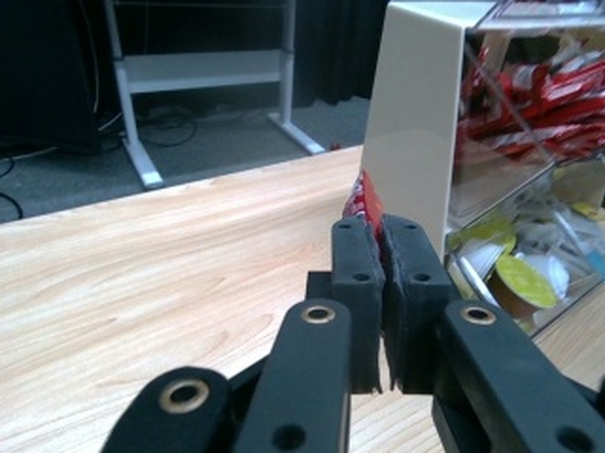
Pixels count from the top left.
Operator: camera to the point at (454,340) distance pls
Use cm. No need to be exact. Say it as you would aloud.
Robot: seven centimetres
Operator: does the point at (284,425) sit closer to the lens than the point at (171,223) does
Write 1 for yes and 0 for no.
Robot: 1
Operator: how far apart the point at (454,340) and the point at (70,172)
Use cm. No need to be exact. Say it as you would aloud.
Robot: one hundred eighty-seven centimetres
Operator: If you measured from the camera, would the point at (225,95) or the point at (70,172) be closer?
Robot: the point at (70,172)
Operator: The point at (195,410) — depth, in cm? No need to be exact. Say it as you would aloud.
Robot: five centimetres
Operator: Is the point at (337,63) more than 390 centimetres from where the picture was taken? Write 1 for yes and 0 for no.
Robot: 0
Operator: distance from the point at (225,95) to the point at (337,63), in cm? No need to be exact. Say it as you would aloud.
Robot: sixty-six centimetres
